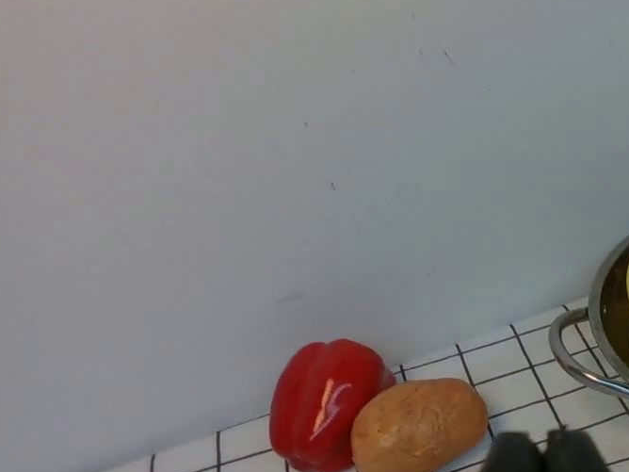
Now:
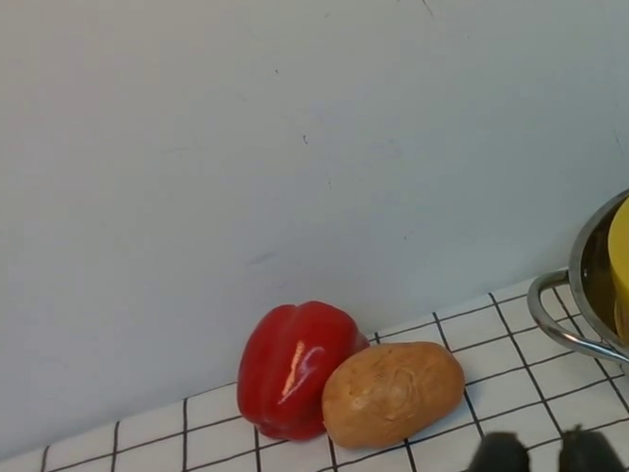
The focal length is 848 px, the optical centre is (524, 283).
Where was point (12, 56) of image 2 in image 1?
[54, 112]
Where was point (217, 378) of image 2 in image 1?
[247, 410]
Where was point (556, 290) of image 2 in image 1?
[577, 326]
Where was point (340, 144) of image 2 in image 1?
[365, 186]
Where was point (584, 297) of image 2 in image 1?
[603, 334]
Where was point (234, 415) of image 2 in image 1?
[265, 448]
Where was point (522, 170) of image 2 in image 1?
[541, 205]
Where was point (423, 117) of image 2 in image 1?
[445, 158]
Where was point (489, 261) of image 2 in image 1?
[509, 293]
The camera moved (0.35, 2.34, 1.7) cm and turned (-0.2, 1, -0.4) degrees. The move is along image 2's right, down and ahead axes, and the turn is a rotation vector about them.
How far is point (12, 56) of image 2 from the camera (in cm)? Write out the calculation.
Same point in image 1: (54, 112)
Lens distortion: small
Corrected for the turn = (54, 112) rotated by (0.2, -1, 0.4) degrees = (35, 104)
Disparity in y = 104 - 56 = 48 px
Pixels from centre = 104 - 283 = -179 px
Depth = (focal length * move down - pixels from centre * move ahead) / disparity = (848 * 2.34 - (-179) * 1.7) / 48 = (1984.32 - (-304.3)) / 48 = 2288.62 / 48 = 47.7 cm
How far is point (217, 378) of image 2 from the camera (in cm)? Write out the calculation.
Same point in image 1: (247, 410)
Lens distortion: small
Corrected for the turn = (247, 410) rotated by (0.2, -1, 0.4) degrees = (230, 406)
Disparity in y = 406 - 378 = 28 px
Pixels from centre = 406 - 283 = 123 px
Depth = (focal length * move down - pixels from centre * move ahead) / disparity = (848 * 2.34 - 123 * 1.7) / 28 = (1984.32 - 209.1) / 28 = 1775.22 / 28 = 63.4 cm
